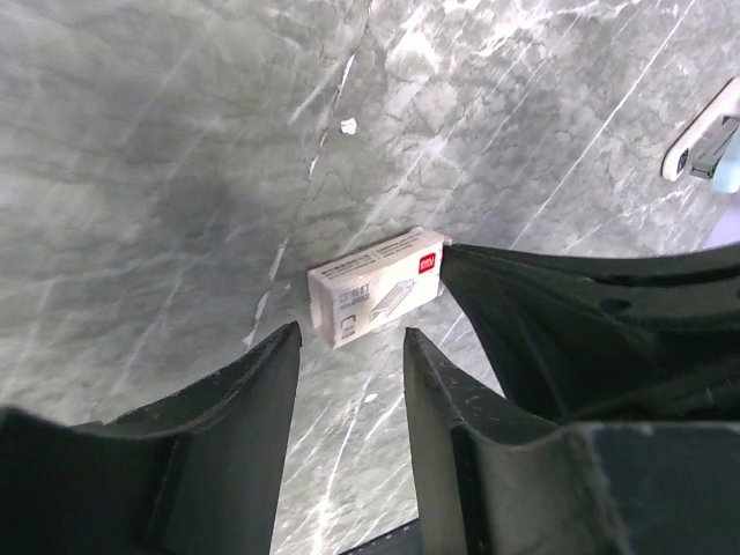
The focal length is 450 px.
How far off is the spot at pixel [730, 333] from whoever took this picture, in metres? 0.112
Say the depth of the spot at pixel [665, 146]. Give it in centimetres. 33.6
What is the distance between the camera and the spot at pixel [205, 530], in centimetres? 7.0
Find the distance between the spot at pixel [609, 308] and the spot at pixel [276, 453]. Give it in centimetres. 10.4
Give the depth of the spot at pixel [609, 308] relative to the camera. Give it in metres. 0.135
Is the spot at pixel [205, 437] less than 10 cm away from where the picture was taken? yes
